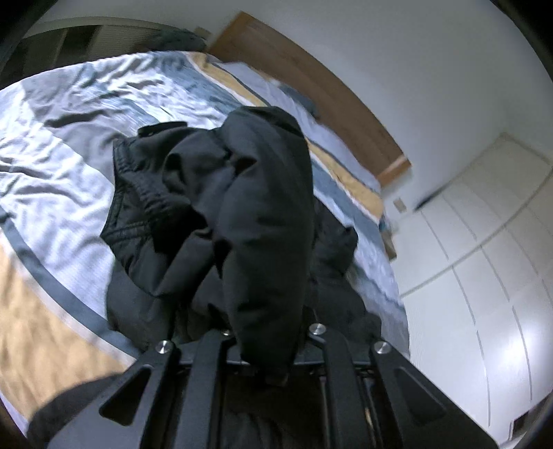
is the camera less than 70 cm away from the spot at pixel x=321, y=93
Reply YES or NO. NO
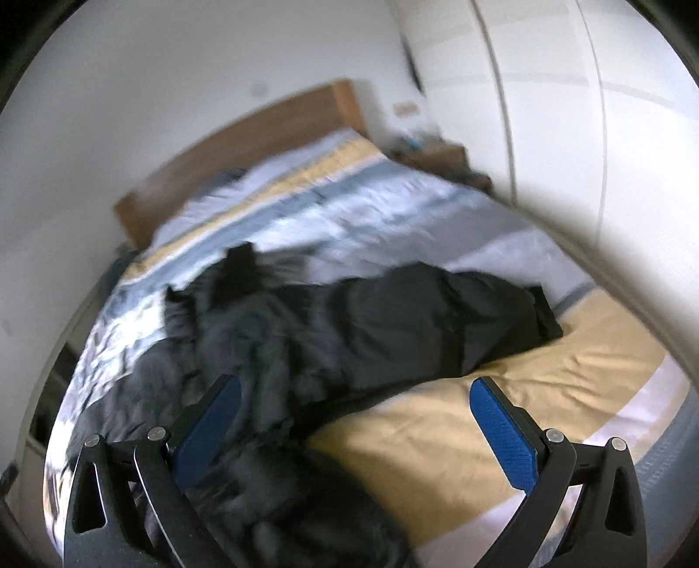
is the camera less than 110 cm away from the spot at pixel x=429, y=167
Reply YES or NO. NO
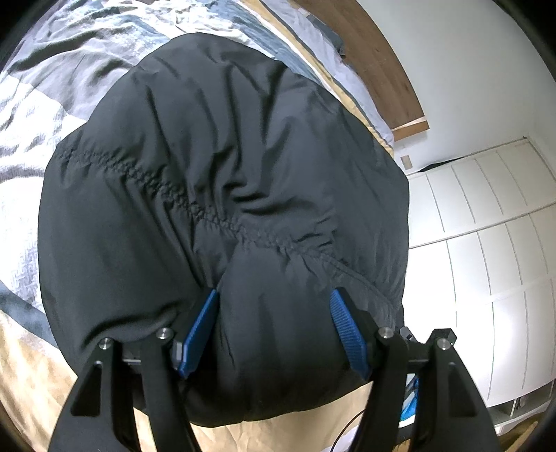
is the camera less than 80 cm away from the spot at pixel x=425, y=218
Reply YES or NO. NO
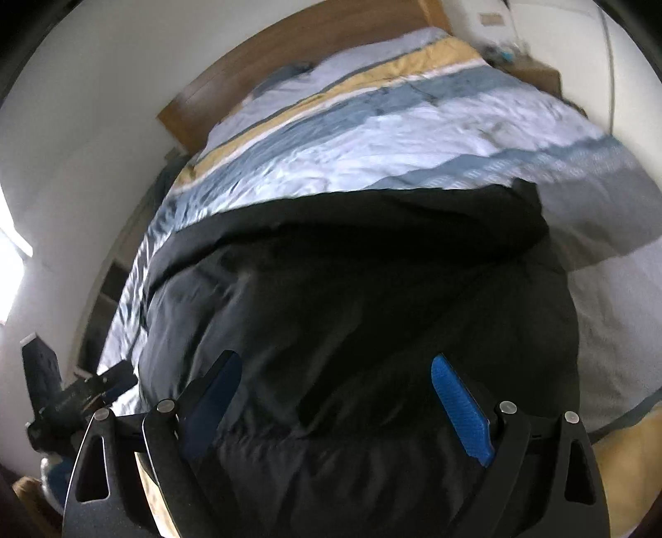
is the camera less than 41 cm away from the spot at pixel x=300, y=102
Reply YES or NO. NO
